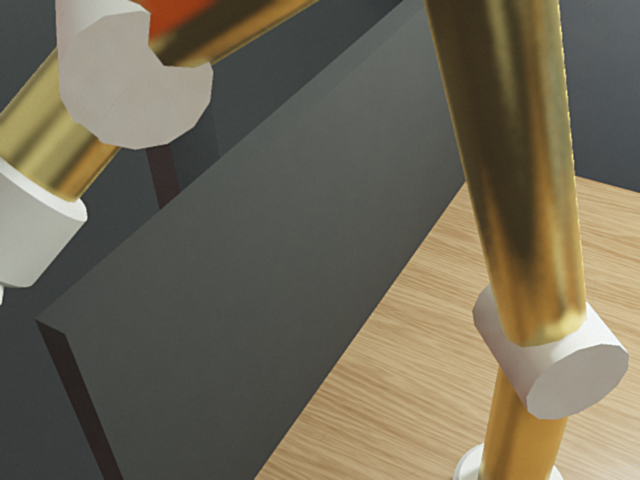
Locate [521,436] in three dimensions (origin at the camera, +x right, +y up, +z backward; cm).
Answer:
(12.6, -12.3, -45.5)

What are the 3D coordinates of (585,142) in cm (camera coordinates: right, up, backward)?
(39.2, 14.4, -107.8)

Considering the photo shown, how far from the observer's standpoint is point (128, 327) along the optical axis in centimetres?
37.6

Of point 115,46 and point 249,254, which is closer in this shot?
point 115,46

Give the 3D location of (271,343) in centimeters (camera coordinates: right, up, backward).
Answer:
(-3.6, -7.6, -53.5)

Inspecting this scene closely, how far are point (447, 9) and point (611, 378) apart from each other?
9.84 inches

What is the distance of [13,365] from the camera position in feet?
6.02

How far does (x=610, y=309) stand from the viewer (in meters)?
0.71

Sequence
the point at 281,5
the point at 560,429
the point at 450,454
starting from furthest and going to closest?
1. the point at 450,454
2. the point at 560,429
3. the point at 281,5

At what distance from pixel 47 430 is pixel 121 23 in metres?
1.59

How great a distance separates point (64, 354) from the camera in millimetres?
351

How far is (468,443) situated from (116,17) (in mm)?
455

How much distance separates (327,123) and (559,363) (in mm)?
224

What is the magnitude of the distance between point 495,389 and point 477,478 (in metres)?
0.11

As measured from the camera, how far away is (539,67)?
273mm

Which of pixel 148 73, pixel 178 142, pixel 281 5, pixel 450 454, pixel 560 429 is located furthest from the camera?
pixel 178 142

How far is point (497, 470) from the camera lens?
19.34 inches

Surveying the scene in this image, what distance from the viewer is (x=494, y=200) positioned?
1.058ft

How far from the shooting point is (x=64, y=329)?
1.108 feet

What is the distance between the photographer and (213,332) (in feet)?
1.49

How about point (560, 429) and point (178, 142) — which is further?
point (178, 142)

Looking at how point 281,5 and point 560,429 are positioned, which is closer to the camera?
point 281,5

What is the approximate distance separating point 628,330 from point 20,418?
1.47m
